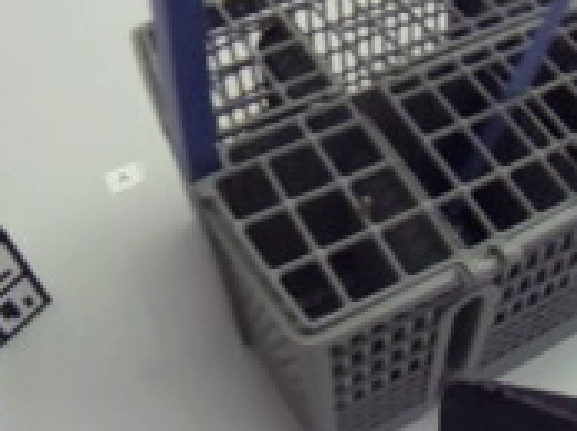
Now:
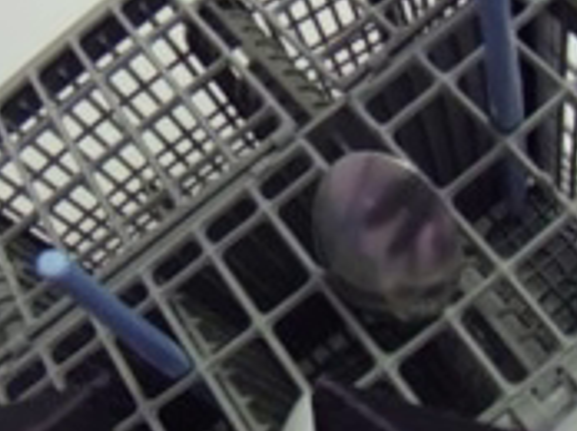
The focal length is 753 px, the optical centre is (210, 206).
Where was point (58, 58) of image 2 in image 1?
out of view
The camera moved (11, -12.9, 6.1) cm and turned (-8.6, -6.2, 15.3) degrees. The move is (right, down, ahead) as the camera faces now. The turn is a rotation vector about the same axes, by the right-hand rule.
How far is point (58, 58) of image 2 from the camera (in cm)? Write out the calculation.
In image 1: out of view, so can't triangulate
Estimated depth ≈ 19.7 cm
